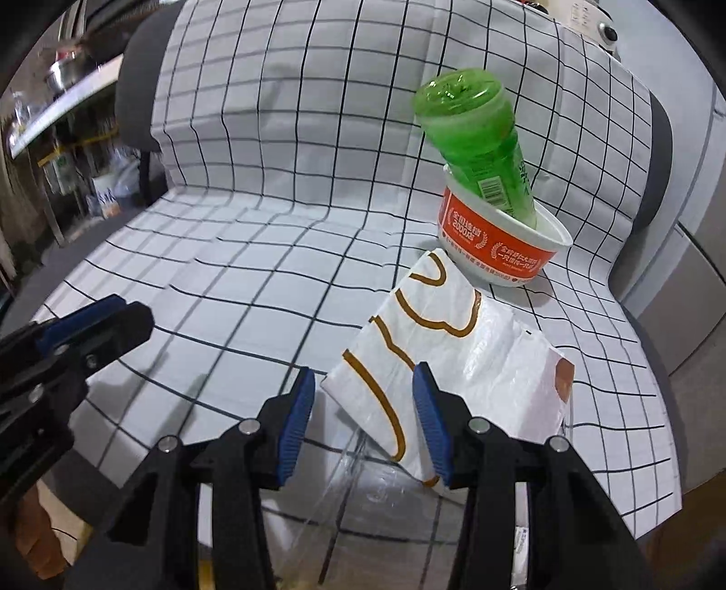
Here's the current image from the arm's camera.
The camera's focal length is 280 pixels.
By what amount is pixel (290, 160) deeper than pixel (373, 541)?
7.7 inches
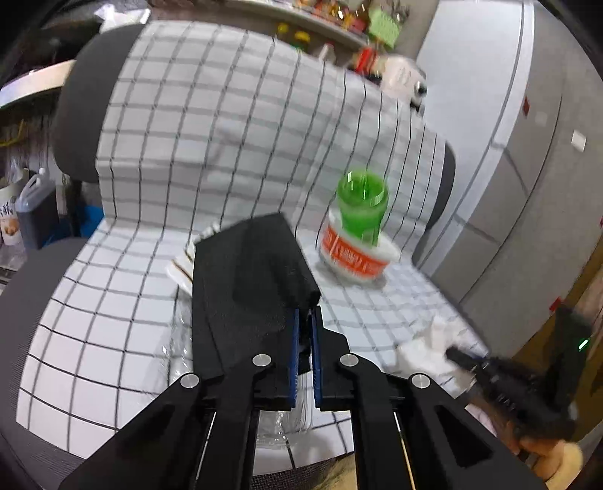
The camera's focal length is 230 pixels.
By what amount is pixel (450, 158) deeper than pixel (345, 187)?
8.0 inches
